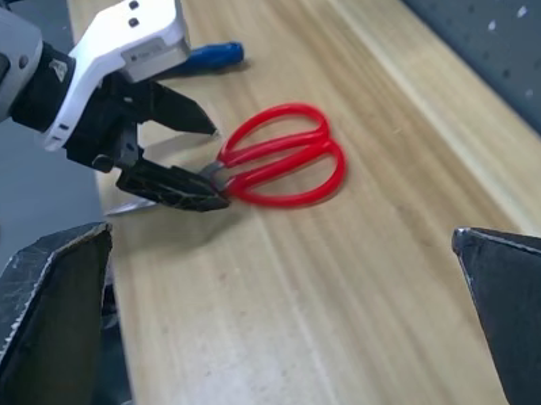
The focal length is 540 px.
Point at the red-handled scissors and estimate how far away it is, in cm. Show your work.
Pixel: (315, 144)
Edge pixels: (221, 191), (331, 136)
Size in pixels = √((331 − 221)² + (191 − 136)²) = 123 px
Real size ≈ 8.1 cm
Distance = focal length × real size / size in pixels = 540 × 8.1 / 123 = 35.6 cm
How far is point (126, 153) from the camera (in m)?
0.299
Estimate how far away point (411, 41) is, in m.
0.420
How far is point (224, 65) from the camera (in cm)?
42.2
